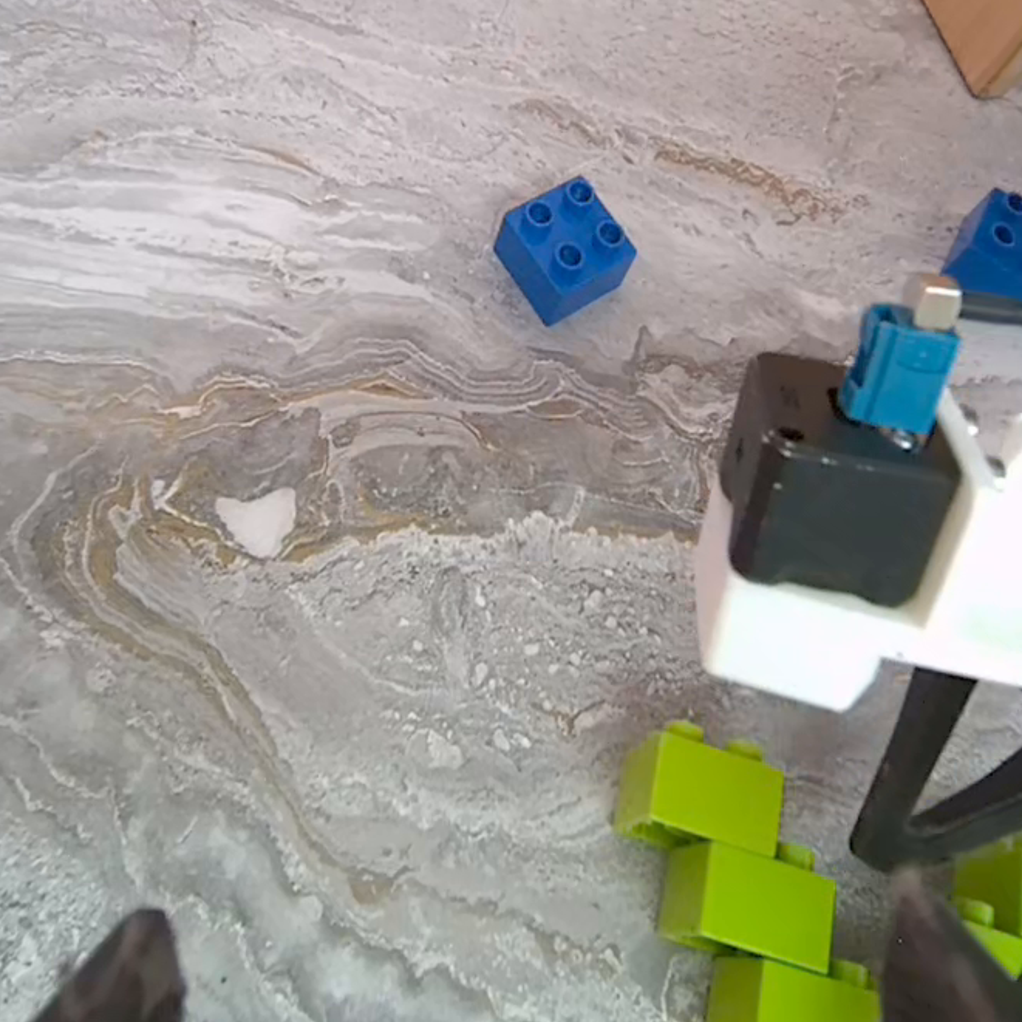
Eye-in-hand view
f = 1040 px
open gripper how much for the small blue brick near x=565, y=249, in cm?
3.6 cm.
Depth estimate for the green lego near x=698, y=790, please. (in cm)
24.9 cm.
Estimate the camera's range to the small blue brick near x=565, y=249. (in cm)
32.0 cm.
Determine the distance from the small blue brick near x=565, y=249 to the small green brick near x=739, y=900. (in cm)
17.2 cm.
Estimate how far from the lens the small green brick near x=739, y=900 is. (in cm)
24.1 cm.
